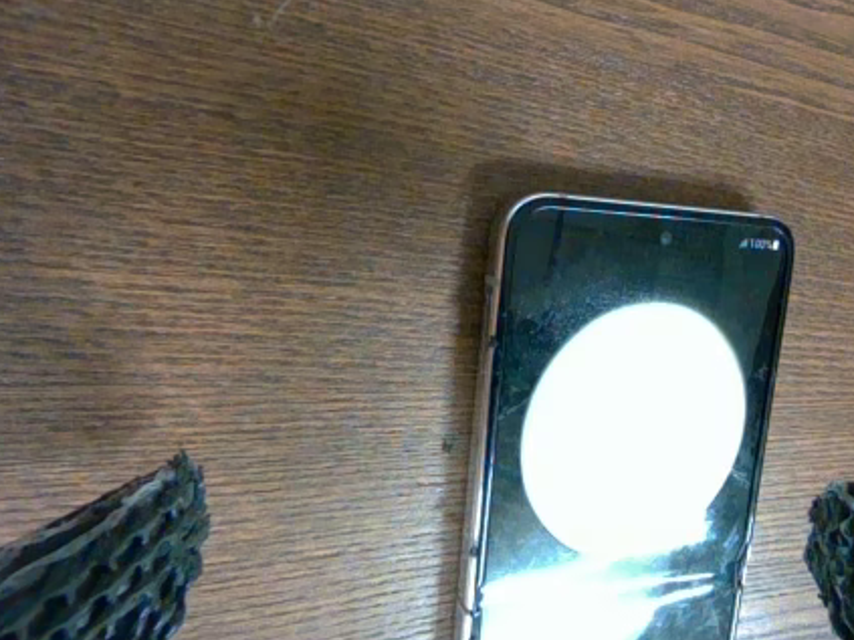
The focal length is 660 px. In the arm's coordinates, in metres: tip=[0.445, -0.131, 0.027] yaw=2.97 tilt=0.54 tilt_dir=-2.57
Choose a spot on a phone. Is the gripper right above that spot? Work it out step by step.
Phone: pixel (634, 287)
Going straight down, the gripper lands at: (442, 434)
Error right in the picture ≈ 0.038 m
Error up in the picture ≈ 0.029 m
Picture right, in the arm's axes = (cos(yaw), sin(yaw)) = (cos(2.97), sin(2.97)) = (-0.985, 0.171)
Picture up, in the arm's axes = (-sin(yaw), cos(yaw)) = (-0.171, -0.985)
Move = error right × picture right + error up × picture up = 0.038 × (-0.985, 0.171) + 0.029 × (-0.171, -0.985) = (-0.042, -0.022) m
Target = tip + move = (0.445, -0.131) + (-0.042, -0.022) = (0.403, -0.153) m
Length of the move = √((-0.042)² + (-0.022)²) = 0.047 m
Lined up (within 0.02 m)? 0.047 ≥ 0.02, so no
